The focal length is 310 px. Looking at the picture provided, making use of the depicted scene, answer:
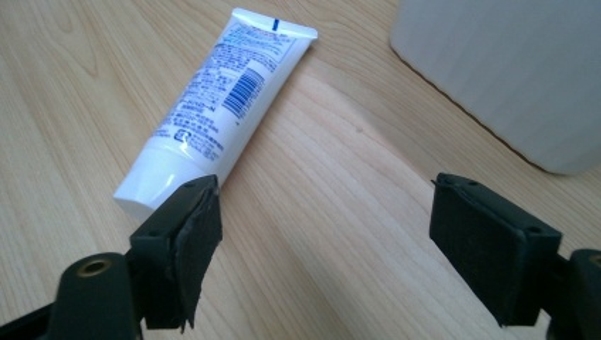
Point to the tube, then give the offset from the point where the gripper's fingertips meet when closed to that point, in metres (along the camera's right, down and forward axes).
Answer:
(213,112), offset (-0.050, -0.034, 0.034)

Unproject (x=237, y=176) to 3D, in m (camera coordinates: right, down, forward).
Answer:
(-0.034, 0.004, 0.170)

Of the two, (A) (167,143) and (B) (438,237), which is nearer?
(B) (438,237)

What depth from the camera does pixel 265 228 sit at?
0.158m

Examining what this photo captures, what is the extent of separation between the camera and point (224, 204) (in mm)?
163

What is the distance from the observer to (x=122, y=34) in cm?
21.5

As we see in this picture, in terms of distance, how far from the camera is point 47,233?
0.508 feet

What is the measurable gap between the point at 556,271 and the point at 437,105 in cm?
14.7

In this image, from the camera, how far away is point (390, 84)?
0.659 ft

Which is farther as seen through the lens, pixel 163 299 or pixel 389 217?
pixel 389 217

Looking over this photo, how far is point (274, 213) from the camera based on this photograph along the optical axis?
6.37 inches

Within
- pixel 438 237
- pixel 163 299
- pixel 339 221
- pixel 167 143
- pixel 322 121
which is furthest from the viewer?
pixel 322 121

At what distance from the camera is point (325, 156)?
17.7 cm

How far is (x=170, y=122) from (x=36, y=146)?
0.318 ft

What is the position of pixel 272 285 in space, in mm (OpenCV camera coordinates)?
(-13, 55, 147)

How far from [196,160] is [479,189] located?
109mm

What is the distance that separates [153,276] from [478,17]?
174 mm

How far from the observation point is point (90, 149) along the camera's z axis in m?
0.175
